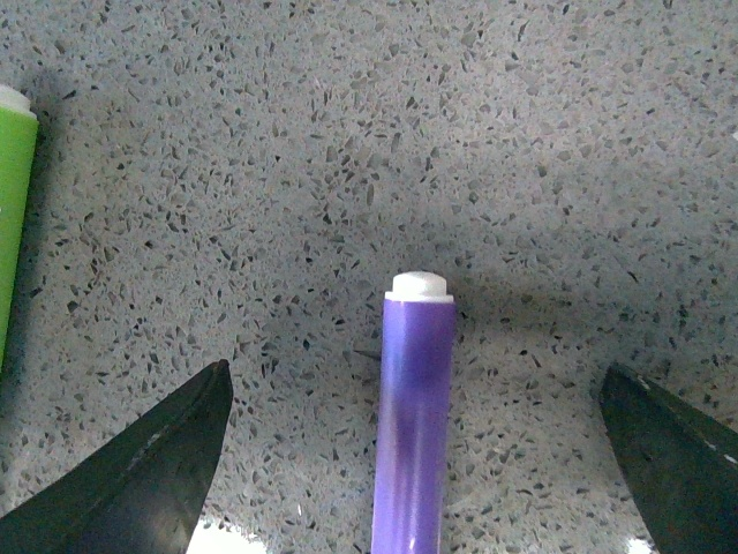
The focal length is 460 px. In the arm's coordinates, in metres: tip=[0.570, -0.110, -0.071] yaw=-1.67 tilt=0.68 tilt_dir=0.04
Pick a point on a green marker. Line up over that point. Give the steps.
Green marker: at (19, 126)
Where the gripper would land: (409, 380)
Error right in the image ≈ -0.096 m
Error up in the image ≈ 0.059 m
Image right, in the arm's axes = (cos(yaw), sin(yaw)) = (cos(-1.67), sin(-1.67)) = (-0.099, -0.995)
Image up, in the arm's axes = (-sin(yaw), cos(yaw)) = (0.995, -0.099)
Move = error right × image right + error up × image up = -0.096 × (-0.099, -0.995) + 0.059 × (0.995, -0.099) = (0.068, 0.090) m
Target = tip + move = (0.570, -0.110) + (0.068, 0.090) = (0.638, -0.020) m
Distance to move = √(0.068² + 0.090²) = 0.113 m
Lined up to begin with (within 0.02 m)? 0.113 ≥ 0.02, so no
